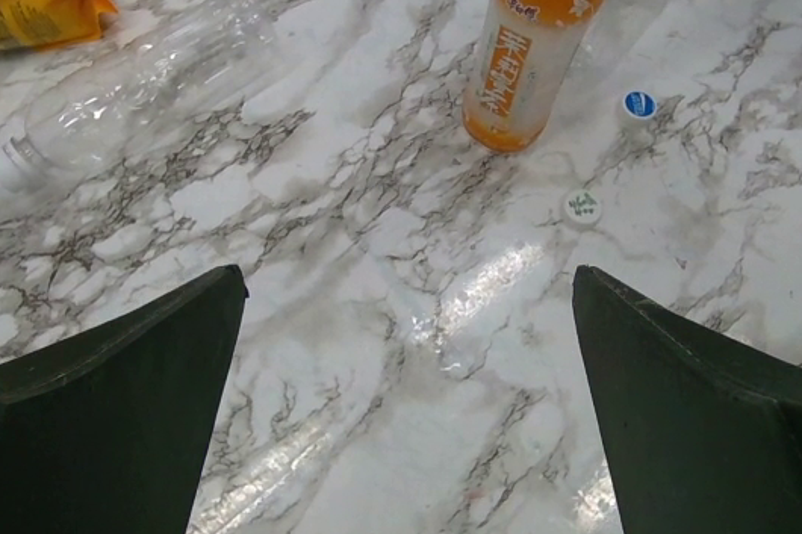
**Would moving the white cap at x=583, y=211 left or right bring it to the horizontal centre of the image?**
left

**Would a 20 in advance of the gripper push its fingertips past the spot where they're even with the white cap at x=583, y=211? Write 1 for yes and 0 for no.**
1

